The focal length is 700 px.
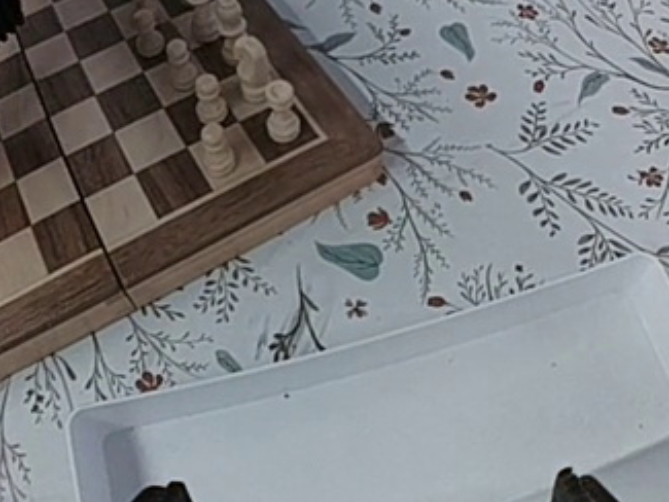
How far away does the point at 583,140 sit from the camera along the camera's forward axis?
36.7 centimetres

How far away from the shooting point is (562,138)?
1.209ft

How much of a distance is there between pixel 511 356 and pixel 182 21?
25.8 cm

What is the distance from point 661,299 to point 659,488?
8.6 centimetres

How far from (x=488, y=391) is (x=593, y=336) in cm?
5.7

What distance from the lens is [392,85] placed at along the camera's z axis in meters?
0.39

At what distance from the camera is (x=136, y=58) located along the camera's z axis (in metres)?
0.37

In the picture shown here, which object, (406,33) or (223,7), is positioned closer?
(223,7)

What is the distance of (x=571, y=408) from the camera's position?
298 millimetres

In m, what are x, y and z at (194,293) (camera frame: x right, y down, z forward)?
(-0.067, 0.021, 0.334)

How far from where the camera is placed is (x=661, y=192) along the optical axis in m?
0.35

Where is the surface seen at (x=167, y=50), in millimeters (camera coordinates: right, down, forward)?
(-86, -101, 342)

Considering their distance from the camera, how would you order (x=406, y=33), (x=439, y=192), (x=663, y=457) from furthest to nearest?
1. (x=406, y=33)
2. (x=439, y=192)
3. (x=663, y=457)

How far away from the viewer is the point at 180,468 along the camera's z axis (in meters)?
0.29

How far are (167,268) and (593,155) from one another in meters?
0.23

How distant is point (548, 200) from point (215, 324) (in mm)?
178

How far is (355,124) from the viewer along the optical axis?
34.6 cm

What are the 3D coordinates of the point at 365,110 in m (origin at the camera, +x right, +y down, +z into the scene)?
(0.017, -0.078, 0.381)

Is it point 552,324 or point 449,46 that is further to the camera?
point 449,46

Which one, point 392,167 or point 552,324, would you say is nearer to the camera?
point 552,324

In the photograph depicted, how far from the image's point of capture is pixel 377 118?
0.38 meters

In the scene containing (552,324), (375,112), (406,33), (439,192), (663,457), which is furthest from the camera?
(406,33)

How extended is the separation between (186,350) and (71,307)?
57 millimetres
